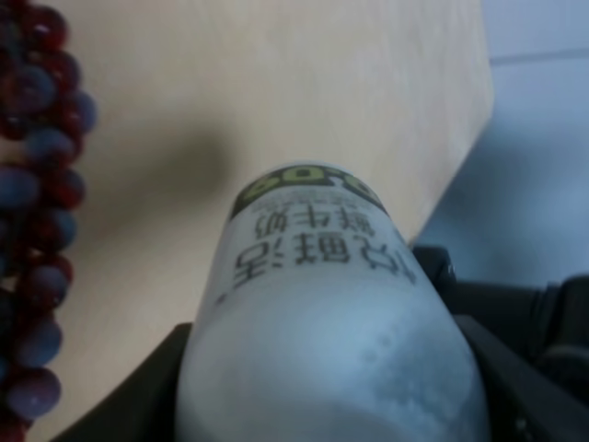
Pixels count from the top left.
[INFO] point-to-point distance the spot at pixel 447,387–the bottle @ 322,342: 2.0 centimeters
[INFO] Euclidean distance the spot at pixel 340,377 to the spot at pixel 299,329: 0.9 centimeters
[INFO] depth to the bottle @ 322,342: 8.1 centimeters
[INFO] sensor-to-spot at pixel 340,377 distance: 7.8 centimeters
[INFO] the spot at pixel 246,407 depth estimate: 7.9 centimeters
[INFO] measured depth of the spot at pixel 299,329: 8.2 centimeters
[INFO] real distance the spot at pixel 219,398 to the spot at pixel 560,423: 4.9 centimeters
